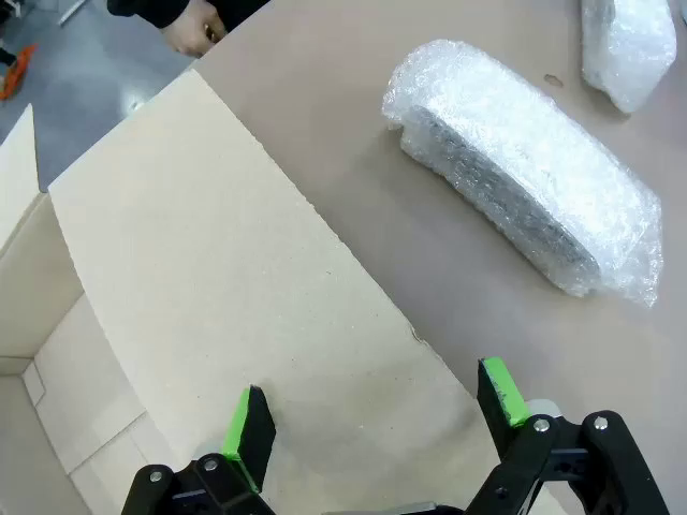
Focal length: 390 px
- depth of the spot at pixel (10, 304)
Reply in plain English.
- It's 25.1 centimetres away.
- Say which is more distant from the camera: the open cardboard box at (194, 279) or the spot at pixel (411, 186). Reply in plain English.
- My answer is the spot at pixel (411, 186).
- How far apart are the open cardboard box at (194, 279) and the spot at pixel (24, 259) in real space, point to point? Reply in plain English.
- I'd say 20.1 centimetres.
